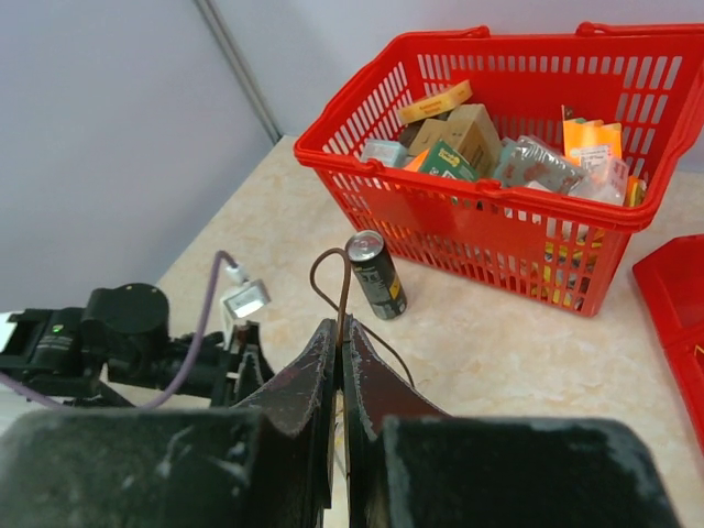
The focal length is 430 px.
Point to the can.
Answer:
(377, 277)

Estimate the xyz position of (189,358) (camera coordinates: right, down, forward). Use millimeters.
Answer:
(-160, 89, 423)

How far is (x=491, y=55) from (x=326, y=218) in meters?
0.41

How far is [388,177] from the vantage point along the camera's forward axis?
20.41 inches

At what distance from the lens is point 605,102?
601 mm

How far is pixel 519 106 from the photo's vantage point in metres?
0.68

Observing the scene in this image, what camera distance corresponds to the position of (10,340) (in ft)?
1.28

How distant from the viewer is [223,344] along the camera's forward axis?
43.6 cm

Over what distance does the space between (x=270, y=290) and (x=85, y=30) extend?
0.56 meters

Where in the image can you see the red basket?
[462,182]

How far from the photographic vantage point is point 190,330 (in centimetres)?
79.4

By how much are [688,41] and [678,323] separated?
0.33m

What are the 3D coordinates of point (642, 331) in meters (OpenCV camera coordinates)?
(0.369, 0.081, 0.540)

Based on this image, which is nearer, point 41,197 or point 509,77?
point 509,77

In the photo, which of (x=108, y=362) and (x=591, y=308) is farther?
(x=591, y=308)

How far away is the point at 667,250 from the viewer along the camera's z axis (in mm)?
526

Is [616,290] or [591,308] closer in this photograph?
[591,308]

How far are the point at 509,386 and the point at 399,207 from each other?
274 millimetres

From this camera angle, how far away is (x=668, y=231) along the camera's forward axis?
0.61m
